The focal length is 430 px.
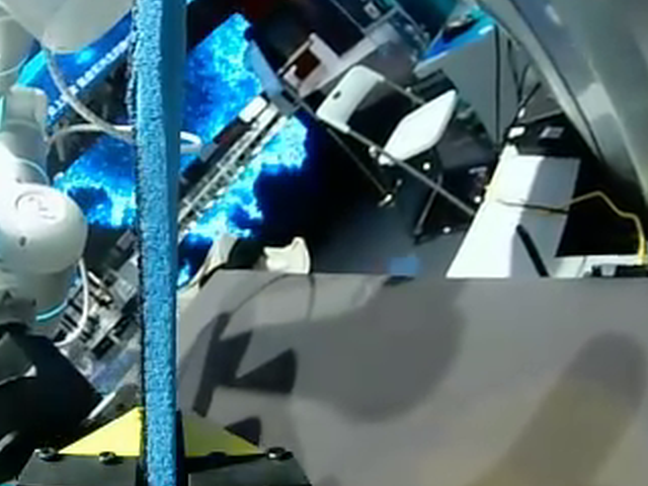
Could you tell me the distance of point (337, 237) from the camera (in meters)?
2.676

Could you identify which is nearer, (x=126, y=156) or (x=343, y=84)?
(x=343, y=84)

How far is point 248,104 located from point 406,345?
2.530 metres

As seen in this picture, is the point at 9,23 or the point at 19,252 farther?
the point at 9,23

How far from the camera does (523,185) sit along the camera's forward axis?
752mm

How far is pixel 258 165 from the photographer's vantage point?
2611mm

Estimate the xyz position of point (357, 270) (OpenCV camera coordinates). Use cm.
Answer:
(17.4, 13.6, 219.4)

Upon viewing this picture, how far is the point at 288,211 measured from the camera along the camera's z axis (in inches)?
107.02

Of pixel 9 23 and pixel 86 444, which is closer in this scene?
pixel 86 444

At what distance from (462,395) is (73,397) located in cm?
24.7

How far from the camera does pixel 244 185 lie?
8.477ft

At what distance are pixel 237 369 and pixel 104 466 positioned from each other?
0.486 meters

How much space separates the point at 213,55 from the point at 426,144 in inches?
64.30

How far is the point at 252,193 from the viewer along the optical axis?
2.599 m

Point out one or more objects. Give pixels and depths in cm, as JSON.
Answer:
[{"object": "insole", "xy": [156, 179], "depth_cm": 7.2}]

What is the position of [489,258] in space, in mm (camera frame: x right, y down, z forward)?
(286, 23, 696)

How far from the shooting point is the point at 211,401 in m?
0.512

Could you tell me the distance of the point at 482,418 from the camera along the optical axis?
0.249 m
